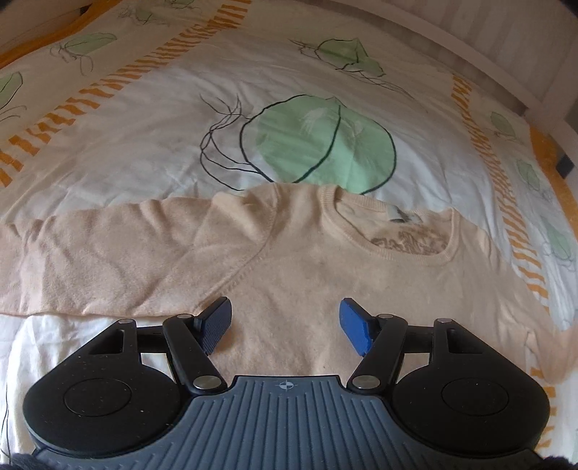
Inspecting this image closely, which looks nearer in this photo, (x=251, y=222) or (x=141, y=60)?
(x=251, y=222)

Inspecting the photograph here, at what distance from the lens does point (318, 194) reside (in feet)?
1.014

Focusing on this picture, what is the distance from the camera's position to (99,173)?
0.261 meters

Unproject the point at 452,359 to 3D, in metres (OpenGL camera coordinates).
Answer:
(0.050, -0.035, -0.063)

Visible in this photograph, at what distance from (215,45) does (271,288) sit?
2.075 feet

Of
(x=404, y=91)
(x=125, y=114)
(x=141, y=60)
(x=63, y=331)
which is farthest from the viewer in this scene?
(x=404, y=91)

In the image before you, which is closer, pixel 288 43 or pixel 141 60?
pixel 141 60

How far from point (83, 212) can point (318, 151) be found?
312mm

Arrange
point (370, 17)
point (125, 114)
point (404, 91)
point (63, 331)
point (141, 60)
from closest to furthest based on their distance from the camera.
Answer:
point (63, 331)
point (125, 114)
point (141, 60)
point (404, 91)
point (370, 17)

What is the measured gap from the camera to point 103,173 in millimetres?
263

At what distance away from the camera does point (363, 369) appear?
0.067 meters

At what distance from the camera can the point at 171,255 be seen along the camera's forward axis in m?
0.228

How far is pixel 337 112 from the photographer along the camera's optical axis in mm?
418

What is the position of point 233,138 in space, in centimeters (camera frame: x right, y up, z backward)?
(-7.4, 14.4, -35.1)

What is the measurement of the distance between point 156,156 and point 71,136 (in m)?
0.167

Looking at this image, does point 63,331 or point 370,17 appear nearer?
point 63,331

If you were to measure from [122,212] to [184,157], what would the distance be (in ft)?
0.360

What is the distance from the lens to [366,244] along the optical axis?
27.1 centimetres

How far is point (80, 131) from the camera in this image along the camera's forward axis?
29.1cm

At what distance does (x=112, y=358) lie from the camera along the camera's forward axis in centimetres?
6.2

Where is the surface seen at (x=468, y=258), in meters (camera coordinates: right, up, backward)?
(0.238, -0.022, -0.293)

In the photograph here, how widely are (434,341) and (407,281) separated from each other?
19.1cm

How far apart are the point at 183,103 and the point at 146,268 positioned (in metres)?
0.296
